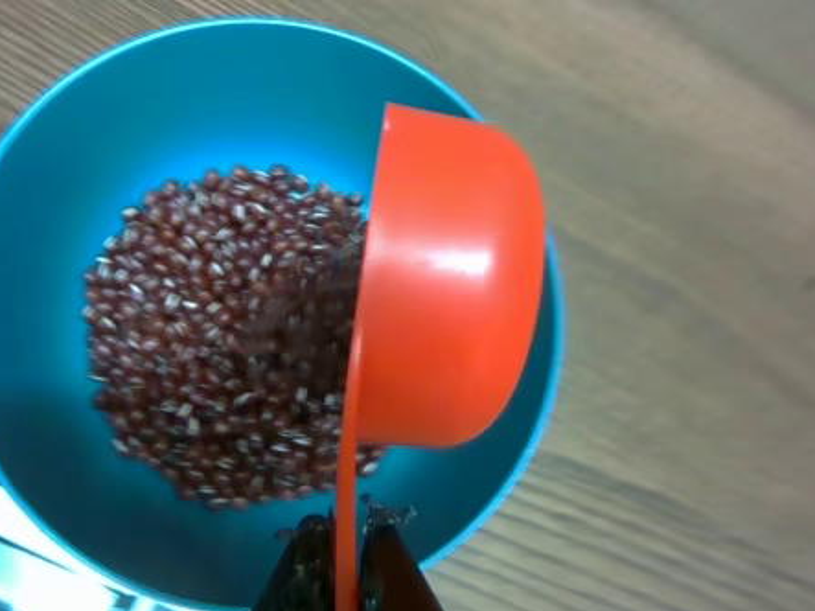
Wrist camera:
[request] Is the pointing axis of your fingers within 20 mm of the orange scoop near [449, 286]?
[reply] No
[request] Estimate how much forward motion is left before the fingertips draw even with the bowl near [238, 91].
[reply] The bowl near [238, 91]: 13.6 cm.
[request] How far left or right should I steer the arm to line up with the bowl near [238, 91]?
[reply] Roughly 4.1 cm to the left for the bowl near [238, 91].
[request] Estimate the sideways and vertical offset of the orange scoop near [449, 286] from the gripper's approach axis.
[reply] The sideways and vertical offset from the gripper's axis to the orange scoop near [449, 286] is 1.5 cm to the right and 3.7 cm up.
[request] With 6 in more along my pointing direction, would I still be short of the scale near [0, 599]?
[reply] No
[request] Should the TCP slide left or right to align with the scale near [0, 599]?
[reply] For the scale near [0, 599], it's left.
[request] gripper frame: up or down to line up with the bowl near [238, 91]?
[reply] To aim directly at the bowl near [238, 91], the end effector must shift, in its own frame, up.
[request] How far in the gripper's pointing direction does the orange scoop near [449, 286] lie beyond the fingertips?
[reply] 2.0 cm.
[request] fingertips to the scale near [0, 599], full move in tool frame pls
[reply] The TCP reaches the scale near [0, 599] after a tool-frame translation of 12.7 cm to the left, 10.2 cm down and 7.8 cm forward.
